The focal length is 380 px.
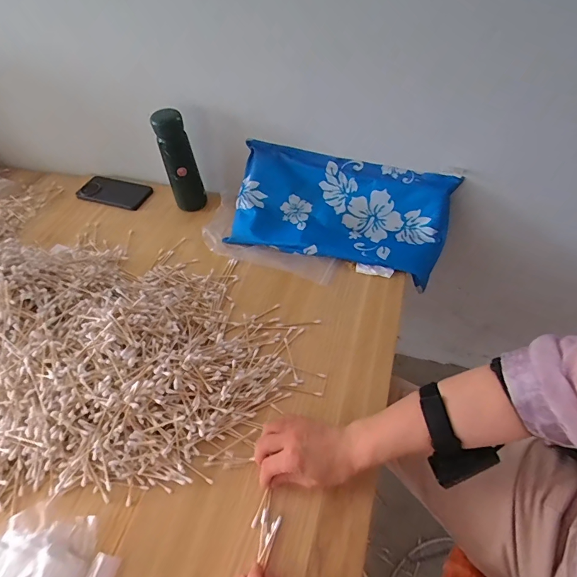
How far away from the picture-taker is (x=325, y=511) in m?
0.417

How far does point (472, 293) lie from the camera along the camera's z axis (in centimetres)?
72.1

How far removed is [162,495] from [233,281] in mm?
316

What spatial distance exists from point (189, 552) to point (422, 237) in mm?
520

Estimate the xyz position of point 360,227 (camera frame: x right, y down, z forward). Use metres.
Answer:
(0.120, -0.102, 0.627)

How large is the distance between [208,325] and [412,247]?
34.0 cm

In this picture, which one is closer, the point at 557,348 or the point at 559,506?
the point at 557,348

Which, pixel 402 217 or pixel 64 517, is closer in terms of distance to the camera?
pixel 64 517

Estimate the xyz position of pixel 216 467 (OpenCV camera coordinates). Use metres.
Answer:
(-0.087, 0.215, 0.454)

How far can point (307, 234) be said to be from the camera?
62.4 cm

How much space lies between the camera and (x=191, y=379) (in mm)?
481

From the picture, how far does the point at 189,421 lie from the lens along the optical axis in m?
0.460

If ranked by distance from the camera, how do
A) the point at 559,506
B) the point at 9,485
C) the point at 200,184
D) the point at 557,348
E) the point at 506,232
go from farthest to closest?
the point at 200,184, the point at 506,232, the point at 9,485, the point at 559,506, the point at 557,348

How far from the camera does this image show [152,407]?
465 mm

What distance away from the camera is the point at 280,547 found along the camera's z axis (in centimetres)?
40.4

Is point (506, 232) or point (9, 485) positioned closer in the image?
point (9, 485)

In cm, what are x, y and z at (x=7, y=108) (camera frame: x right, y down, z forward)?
(-57.7, -36.9, 77.5)

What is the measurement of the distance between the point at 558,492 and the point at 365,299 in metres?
0.316

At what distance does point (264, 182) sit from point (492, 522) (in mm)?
571

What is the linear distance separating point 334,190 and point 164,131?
0.298m

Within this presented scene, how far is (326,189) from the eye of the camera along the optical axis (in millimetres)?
637

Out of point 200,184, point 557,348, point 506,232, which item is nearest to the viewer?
point 557,348

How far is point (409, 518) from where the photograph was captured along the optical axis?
780mm
